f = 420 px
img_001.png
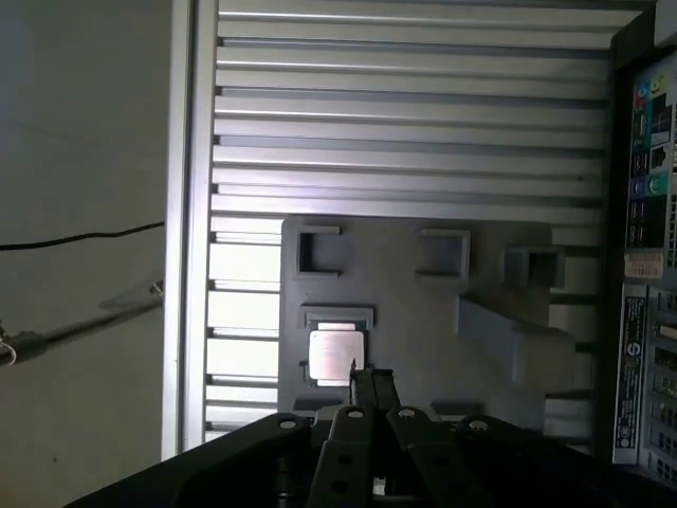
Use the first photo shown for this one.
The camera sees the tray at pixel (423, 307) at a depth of 0.336 m.
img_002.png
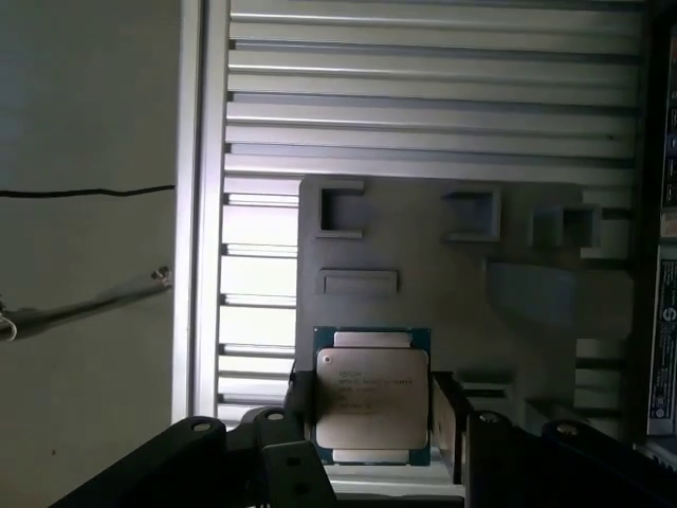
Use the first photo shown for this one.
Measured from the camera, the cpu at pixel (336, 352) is 0.322 m away.
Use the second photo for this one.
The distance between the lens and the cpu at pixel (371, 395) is 0.156 m.
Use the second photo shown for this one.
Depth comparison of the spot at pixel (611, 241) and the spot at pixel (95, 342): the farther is the spot at pixel (95, 342).
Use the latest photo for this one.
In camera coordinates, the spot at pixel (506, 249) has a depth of 0.319 m.
